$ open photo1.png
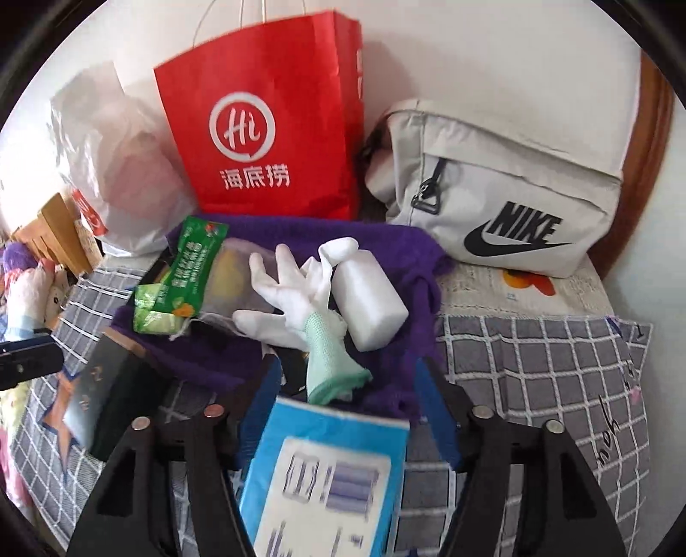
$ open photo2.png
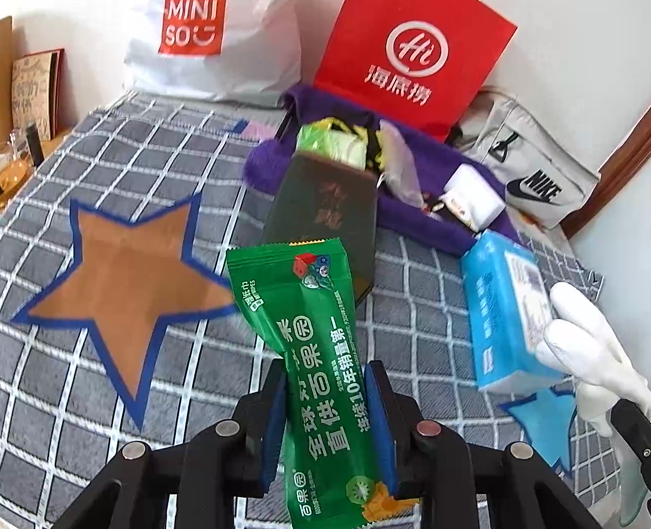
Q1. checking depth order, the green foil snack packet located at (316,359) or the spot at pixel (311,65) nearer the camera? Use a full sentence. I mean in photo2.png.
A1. Of the two, the green foil snack packet located at (316,359) and the spot at pixel (311,65), the one nearest the camera is the green foil snack packet located at (316,359).

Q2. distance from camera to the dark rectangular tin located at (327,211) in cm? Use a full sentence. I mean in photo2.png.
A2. The dark rectangular tin located at (327,211) is at a depth of 21.9 centimetres.

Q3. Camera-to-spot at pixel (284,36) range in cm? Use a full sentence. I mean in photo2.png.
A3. The scene depth at the spot at pixel (284,36) is 31.5 centimetres.

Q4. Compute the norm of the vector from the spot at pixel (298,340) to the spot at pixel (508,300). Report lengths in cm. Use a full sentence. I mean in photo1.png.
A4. Taking depth into account, the spot at pixel (298,340) and the spot at pixel (508,300) are 23.3 centimetres apart.

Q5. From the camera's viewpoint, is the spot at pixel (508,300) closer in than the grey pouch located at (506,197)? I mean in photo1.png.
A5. no

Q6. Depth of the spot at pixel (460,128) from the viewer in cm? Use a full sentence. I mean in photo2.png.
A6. The distance between the lens and the spot at pixel (460,128) is 45.3 centimetres.

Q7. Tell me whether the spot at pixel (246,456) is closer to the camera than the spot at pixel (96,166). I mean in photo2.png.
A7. yes

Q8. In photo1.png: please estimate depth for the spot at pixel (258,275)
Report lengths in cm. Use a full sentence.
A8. The spot at pixel (258,275) appears at a camera distance of 25.7 centimetres.

